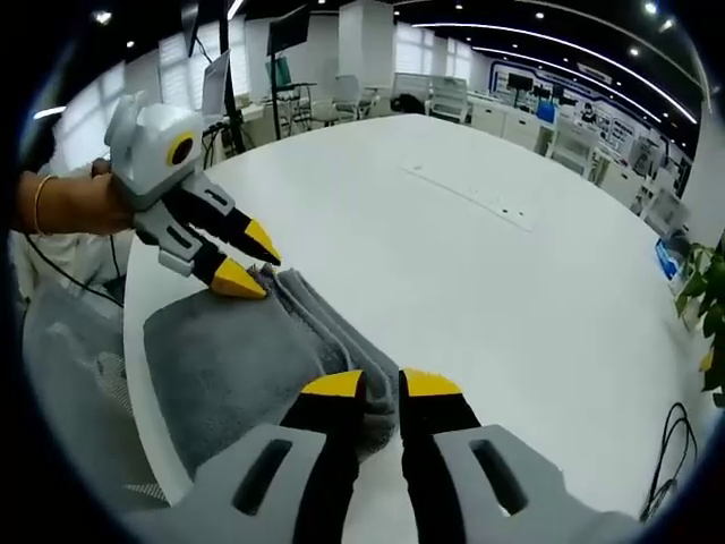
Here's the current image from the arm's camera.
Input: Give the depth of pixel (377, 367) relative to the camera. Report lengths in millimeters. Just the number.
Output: 157
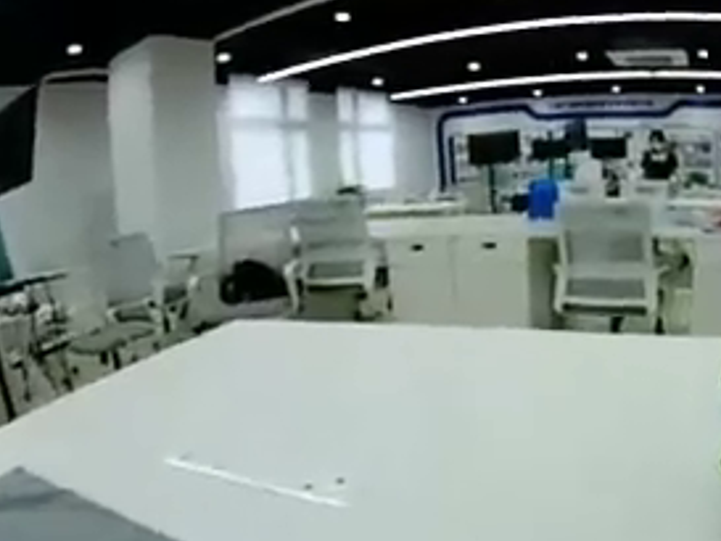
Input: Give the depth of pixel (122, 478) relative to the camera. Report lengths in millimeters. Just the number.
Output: 618
